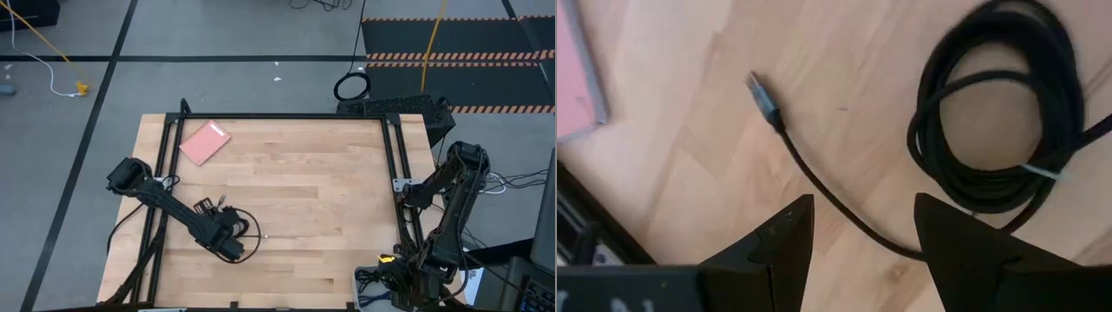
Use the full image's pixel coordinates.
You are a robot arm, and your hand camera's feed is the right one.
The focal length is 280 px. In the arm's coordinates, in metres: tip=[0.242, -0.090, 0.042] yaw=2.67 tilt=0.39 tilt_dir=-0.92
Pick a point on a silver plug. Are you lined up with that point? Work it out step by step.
Silver plug: pixel (763, 91)
Going straight down, the gripper lands at: (888, 175)
Gap right in the image ~ -0.079 m
Gap up in the image ~ 0.047 m
Image right, in the arm's axes = (cos(yaw), sin(yaw)) = (cos(2.67), sin(2.67)) = (-0.891, 0.454)
Image up, in the arm's axes = (-sin(yaw), cos(yaw)) = (-0.454, -0.891)
Move = gap right * image right + gap up * image up = -0.079 * (-0.891, 0.454) + 0.047 * (-0.454, -0.891) = (0.049, -0.078) m
New position = tip + move = (0.242, -0.090) + (0.049, -0.078) = (0.291, -0.168) m
Length of the move = sqrt(0.049**2 + (-0.078)**2) = 0.092 m
Lined up (within 0.02 m)? 0.092 >= 0.02, so no
